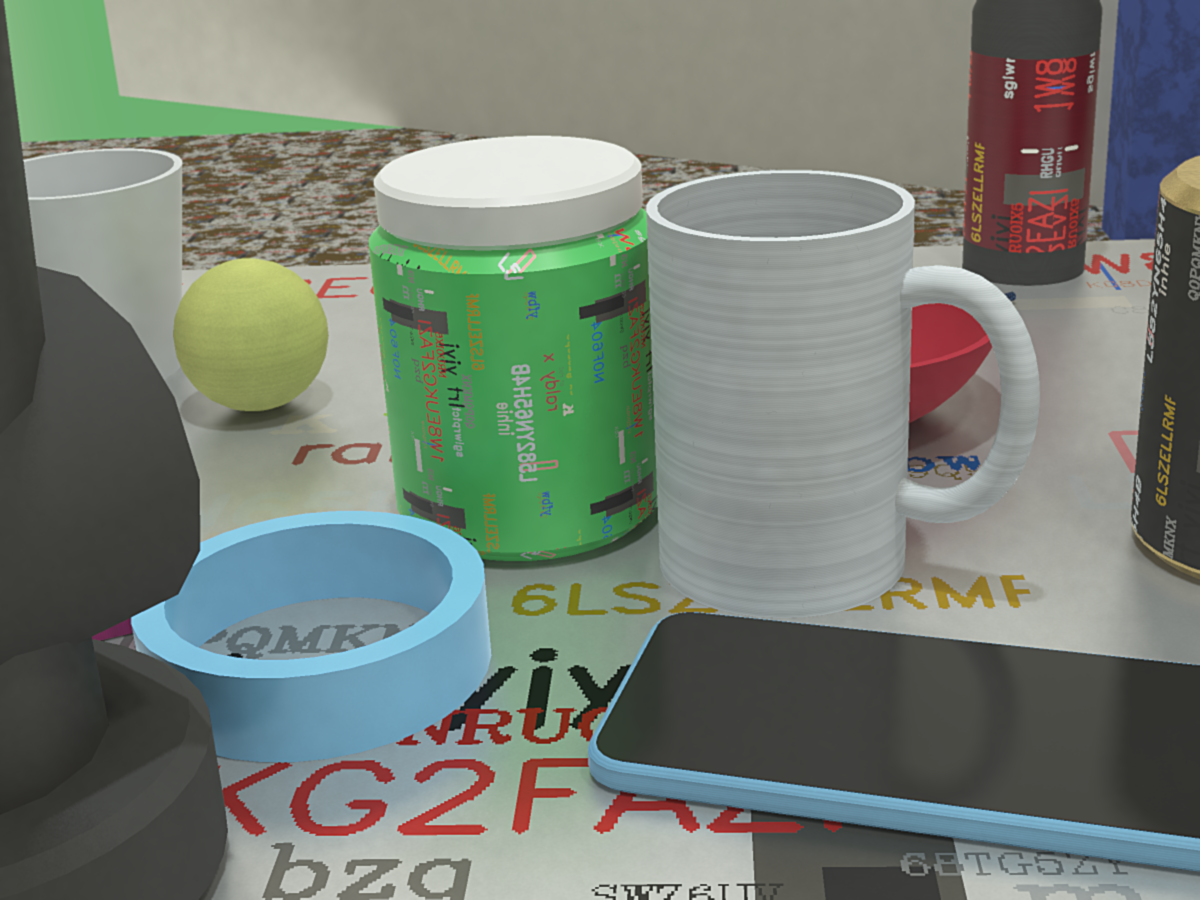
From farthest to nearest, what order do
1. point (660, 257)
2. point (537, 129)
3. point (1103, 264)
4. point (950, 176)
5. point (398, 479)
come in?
point (537, 129) > point (950, 176) > point (1103, 264) > point (398, 479) > point (660, 257)

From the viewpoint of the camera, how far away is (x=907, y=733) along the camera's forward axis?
0.390m

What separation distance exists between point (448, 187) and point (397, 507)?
0.109 metres

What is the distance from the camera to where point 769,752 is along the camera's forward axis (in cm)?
38.6

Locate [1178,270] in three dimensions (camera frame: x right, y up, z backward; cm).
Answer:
(15.5, 4.8, -44.4)

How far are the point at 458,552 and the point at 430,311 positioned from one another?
0.070 metres

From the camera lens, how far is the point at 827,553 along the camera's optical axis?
453 millimetres

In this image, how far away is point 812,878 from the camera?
1.168 ft

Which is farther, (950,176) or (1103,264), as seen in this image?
(950,176)

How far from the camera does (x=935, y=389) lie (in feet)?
1.786

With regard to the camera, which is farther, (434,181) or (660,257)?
(434,181)

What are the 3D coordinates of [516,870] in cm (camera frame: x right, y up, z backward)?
(-1.8, -9.2, -36.3)

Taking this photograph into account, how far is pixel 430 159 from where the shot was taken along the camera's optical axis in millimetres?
500

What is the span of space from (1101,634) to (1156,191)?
10.540 ft

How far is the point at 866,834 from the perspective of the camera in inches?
14.53

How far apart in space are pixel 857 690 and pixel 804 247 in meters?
0.112

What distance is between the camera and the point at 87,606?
32.9cm
